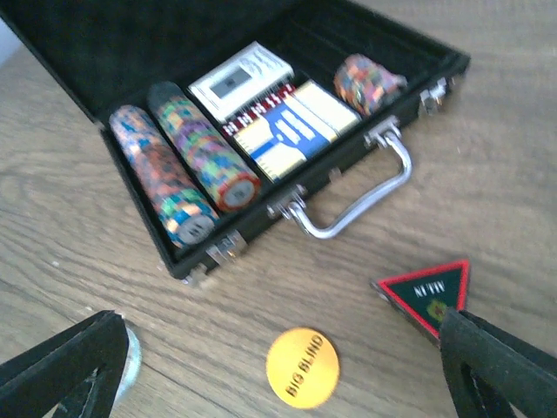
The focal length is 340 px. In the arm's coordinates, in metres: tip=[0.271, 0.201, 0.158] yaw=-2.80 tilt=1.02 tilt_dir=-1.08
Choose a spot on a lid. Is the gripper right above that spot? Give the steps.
Lid: at (103, 48)
Where the gripper would land: (335, 382)
Offset right in the image ≈ -0.193 m
Offset up in the image ≈ 0.287 m
Image right, in the arm's axes = (cos(yaw), sin(yaw)) = (cos(-2.80), sin(-2.80)) = (-0.942, -0.335)
Image up, in the arm's axes = (-sin(yaw), cos(yaw)) = (0.335, -0.942)
Move = offset right * image right + offset up * image up = -0.193 * (-0.942, -0.335) + 0.287 * (0.335, -0.942) = (0.278, -0.206) m
Goal = tip + move = (0.271, 0.201) + (0.278, -0.206) = (0.549, -0.005) m
Length of the move = sqrt(0.278^2 + (-0.206)^2) = 0.346 m
Lined up (within 0.02 m)? 0.346 >= 0.02, so no
